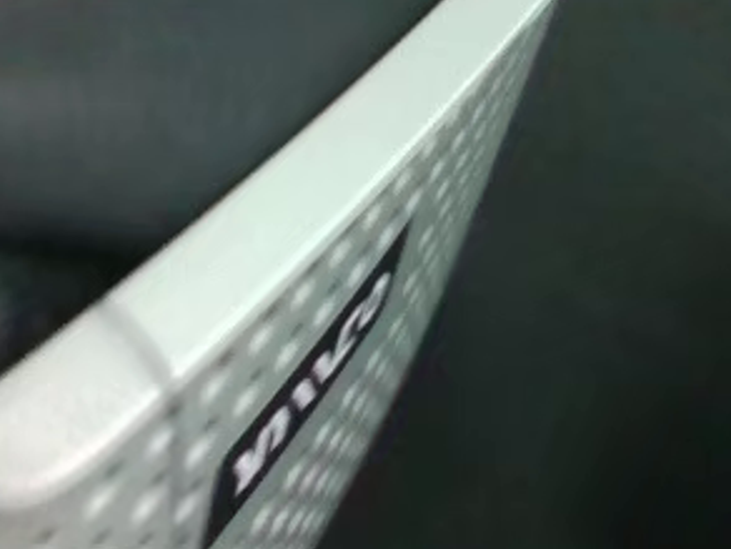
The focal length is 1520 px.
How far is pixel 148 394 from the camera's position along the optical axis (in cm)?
11.6

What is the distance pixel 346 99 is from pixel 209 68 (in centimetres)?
1.5

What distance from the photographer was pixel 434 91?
15.9 cm

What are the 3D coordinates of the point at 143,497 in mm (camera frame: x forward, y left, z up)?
(149, 21, -21)

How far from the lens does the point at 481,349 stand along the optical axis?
34.6 cm

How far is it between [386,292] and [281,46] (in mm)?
64

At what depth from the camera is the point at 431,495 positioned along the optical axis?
12.22 inches

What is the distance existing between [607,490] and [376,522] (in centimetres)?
5.5

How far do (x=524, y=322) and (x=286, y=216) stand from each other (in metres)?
0.224

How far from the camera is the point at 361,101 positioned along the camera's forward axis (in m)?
0.153

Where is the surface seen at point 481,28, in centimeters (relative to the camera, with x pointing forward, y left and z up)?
(17.1, -1.3, 2.8)

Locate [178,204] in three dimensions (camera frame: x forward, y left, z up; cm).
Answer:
(13.4, 1.6, 0.6)

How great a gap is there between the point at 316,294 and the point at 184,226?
0.117 feet

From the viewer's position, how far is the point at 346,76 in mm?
158

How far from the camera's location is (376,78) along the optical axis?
157 millimetres

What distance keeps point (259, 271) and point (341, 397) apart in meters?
0.093

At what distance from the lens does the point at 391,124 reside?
152 mm

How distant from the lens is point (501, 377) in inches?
13.36
